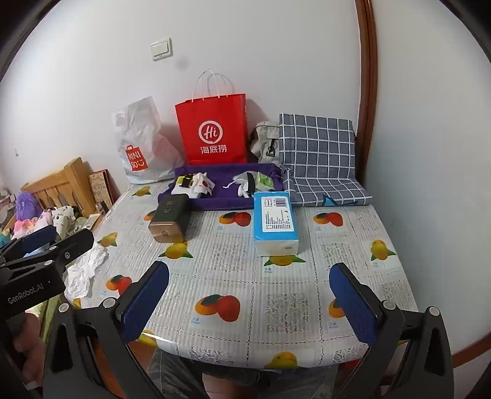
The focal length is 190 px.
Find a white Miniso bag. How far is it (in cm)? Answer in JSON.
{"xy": [141, 144], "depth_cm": 53.9}
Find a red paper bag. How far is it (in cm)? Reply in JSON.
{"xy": [214, 131], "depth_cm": 60.3}
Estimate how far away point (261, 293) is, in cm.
33.0
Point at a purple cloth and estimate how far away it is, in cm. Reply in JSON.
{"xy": [221, 178], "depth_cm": 64.9}
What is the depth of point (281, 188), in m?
0.53
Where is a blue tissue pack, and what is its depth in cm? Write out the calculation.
Position in the image: (274, 222)
Opposite edges: (252, 226), (295, 222)
Span in pixels = √((295 − 252)² + (226 − 222)²) = 43 px
Real span ≈ 9.1 cm
Distance = focal length × real span / span in pixels = 190 × 9.1 / 43 = 40.2 cm
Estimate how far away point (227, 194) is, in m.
0.57
